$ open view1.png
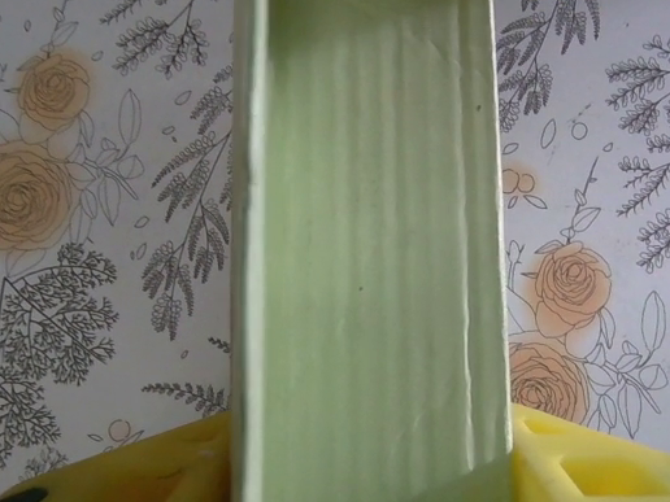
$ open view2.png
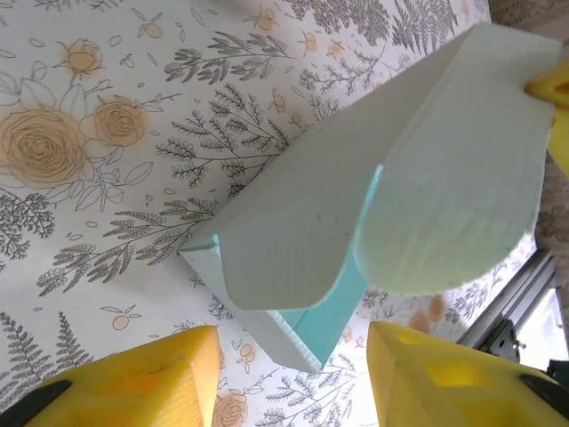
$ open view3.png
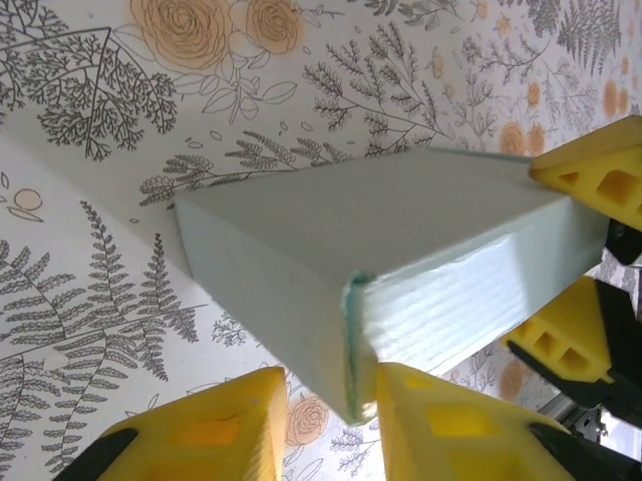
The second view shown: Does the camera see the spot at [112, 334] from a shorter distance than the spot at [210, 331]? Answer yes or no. No.
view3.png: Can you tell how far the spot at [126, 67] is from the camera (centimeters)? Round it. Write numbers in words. Fifteen centimetres.
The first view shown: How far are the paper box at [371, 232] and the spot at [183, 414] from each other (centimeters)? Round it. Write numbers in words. Thirteen centimetres.
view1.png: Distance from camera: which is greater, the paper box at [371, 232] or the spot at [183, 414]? The spot at [183, 414].
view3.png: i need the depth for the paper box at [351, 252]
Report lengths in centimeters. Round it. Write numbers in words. Ten centimetres.
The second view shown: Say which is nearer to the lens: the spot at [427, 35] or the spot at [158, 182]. The spot at [158, 182].
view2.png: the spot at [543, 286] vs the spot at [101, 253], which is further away The spot at [543, 286].
